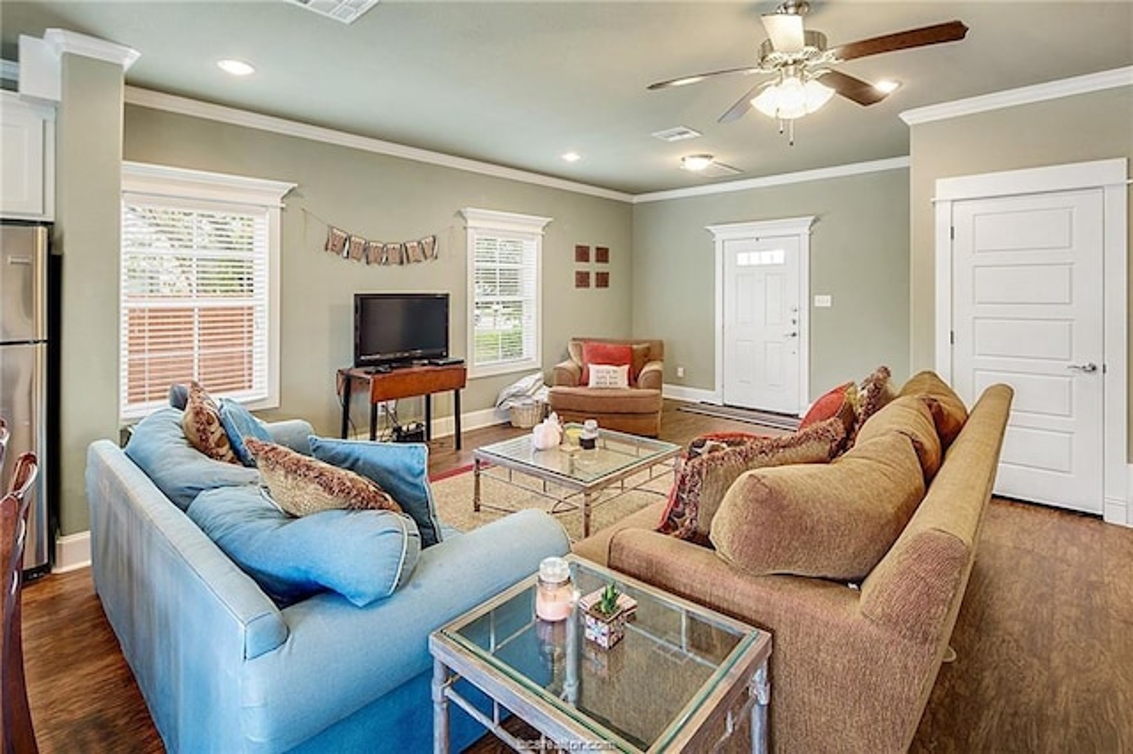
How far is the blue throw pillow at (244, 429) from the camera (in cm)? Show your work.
Edge pixels: (218, 400), (255, 466)
Real size ≈ 31.7 cm
Apparent size = √((255 - 218)² + (466 - 400)²) = 76 px
Focal length ≈ 620 px
Depth = focal length · real size / apparent size = 620 · 31.7 / 76 = 258.6 cm
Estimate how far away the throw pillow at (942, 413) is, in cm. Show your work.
Edge pixels: (909, 378), (958, 435)
Real size ≈ 31.0 cm
Apparent size = √((958 - 909)² + (435 - 378)²) = 75 px
Depth = focal length · real size / apparent size = 620 · 31.0 / 75 = 256.3 cm
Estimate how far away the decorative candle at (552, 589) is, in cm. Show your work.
Edge pixels: (555, 557), (554, 622)
Real size ≈ 16.5 cm
Apparent size = √((555 - 554)² + (622 - 557)²) = 65 px
Depth = focal length · real size / apparent size = 620 · 16.5 / 65 = 157.4 cm
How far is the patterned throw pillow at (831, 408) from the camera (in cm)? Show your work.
Edge pixels: (800, 419), (855, 419)
Real size ≈ 24.3 cm
Apparent size = 855 - 800 = 55 px
Depth = focal length · real size / apparent size = 620 · 24.3 / 55 = 273.9 cm
